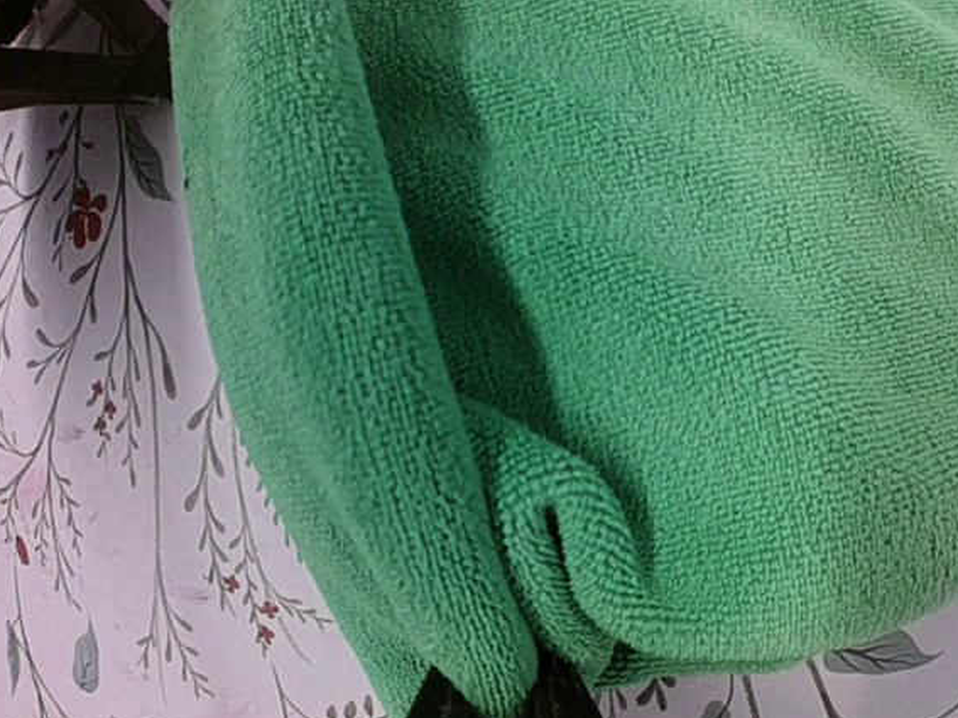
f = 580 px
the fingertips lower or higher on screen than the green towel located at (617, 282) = lower
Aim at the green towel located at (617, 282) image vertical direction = up
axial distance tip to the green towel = 2.3 cm
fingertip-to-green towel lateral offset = right: 1.8 cm
